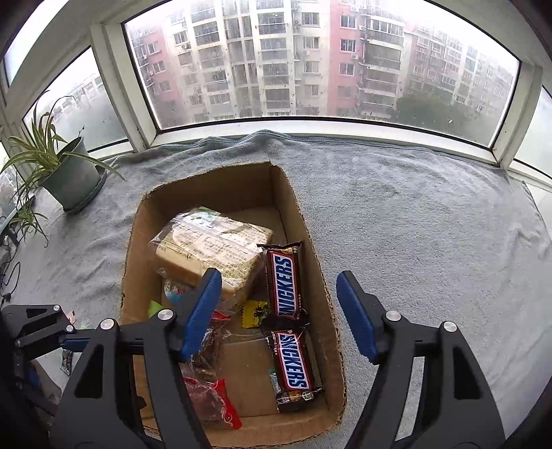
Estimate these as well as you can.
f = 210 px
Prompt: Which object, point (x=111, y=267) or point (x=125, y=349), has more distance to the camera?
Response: point (x=111, y=267)

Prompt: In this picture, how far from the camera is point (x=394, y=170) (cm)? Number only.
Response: 30.2

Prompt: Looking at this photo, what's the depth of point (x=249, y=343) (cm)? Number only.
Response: 17.0

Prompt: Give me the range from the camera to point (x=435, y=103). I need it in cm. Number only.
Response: 28.8

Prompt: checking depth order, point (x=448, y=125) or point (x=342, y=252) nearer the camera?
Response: point (x=342, y=252)

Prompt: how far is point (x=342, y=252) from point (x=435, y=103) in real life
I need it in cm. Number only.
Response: 36.7

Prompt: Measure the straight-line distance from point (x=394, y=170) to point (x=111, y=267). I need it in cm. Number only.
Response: 45.7

